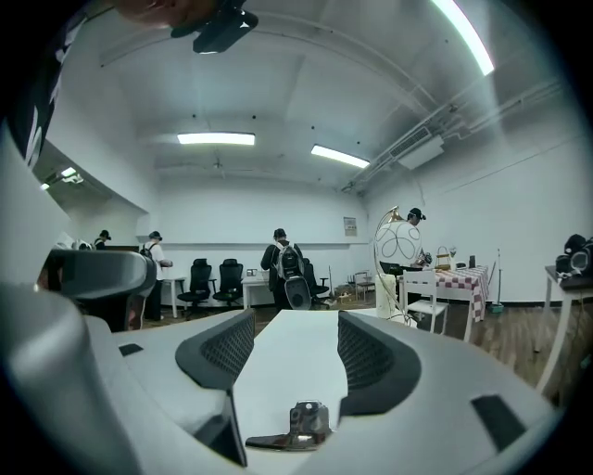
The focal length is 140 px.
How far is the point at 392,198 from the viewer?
3072 millimetres

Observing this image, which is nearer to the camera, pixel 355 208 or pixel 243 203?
pixel 243 203

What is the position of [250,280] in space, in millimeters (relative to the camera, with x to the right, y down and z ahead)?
(-753, 657, 2127)

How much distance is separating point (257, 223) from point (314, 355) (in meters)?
2.911

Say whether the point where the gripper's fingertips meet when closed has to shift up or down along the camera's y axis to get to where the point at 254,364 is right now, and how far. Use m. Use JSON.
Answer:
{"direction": "down", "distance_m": 0.271}

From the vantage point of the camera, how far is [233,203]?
2.872m

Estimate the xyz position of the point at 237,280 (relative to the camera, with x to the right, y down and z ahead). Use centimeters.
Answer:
(-118.4, 80.9, 257.6)

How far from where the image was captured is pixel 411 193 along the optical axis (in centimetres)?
254.8

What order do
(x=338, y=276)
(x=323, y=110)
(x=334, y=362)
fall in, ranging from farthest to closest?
(x=338, y=276) → (x=323, y=110) → (x=334, y=362)

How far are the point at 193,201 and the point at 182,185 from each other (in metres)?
0.531

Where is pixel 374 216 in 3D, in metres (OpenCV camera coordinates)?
(2.224, -0.666, 3.686)

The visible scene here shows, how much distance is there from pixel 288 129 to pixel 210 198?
2.152 m

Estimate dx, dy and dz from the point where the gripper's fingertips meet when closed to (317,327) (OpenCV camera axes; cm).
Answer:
(8.6, 29.5, 39.3)

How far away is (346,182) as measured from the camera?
11.279 feet

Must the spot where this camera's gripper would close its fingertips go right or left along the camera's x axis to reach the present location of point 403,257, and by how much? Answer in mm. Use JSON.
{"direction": "right", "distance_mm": 264}

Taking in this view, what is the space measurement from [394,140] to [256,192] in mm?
3294

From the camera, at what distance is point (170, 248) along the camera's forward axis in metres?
2.370

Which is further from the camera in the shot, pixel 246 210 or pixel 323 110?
pixel 246 210

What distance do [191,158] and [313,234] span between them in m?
3.268

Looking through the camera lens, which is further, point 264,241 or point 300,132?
point 264,241

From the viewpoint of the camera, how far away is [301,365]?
0.934 feet

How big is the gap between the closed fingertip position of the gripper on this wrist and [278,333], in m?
0.460

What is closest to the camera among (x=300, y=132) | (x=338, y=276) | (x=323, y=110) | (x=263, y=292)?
(x=323, y=110)

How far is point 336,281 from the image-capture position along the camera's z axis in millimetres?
3449

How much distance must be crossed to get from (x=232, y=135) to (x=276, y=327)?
7.537 feet

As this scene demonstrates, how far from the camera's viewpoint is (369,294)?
3301 millimetres

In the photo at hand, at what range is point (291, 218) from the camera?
10.636 ft
